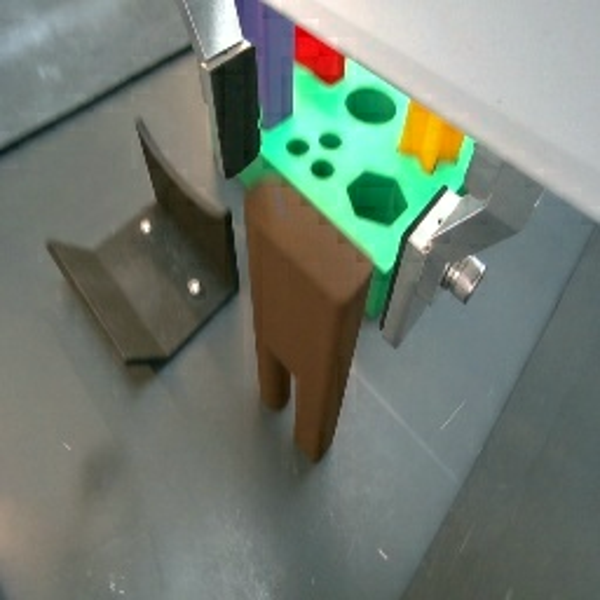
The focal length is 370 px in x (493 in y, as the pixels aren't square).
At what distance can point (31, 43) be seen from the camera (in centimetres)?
41.2

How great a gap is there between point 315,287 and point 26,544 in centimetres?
23.8

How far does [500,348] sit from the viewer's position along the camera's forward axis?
0.308 meters

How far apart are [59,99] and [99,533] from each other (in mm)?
375

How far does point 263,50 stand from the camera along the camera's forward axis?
30.5cm

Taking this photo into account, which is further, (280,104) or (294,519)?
(280,104)

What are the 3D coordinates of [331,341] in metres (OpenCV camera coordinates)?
(0.017, 0.013, 0.158)

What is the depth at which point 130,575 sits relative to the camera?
230 mm

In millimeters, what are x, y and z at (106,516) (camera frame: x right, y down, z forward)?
(-126, 110, 245)

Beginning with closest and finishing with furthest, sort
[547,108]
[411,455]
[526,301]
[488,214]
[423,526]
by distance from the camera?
[547,108] < [488,214] < [423,526] < [411,455] < [526,301]

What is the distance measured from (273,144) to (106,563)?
0.279m

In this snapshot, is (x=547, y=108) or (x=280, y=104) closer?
(x=547, y=108)

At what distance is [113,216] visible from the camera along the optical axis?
365 millimetres

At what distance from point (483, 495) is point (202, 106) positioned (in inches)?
16.54

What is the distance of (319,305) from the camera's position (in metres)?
0.150

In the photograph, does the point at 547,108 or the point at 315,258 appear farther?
the point at 315,258

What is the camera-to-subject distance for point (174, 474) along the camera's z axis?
25.8 cm

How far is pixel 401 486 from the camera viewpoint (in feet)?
0.845

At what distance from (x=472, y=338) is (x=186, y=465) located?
0.244m

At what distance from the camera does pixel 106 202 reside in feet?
1.226

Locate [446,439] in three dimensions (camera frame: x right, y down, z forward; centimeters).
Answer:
(11.5, 7.9, 27.3)

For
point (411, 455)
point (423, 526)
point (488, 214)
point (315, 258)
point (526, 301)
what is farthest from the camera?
point (526, 301)

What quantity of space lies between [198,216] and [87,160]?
18.9 cm
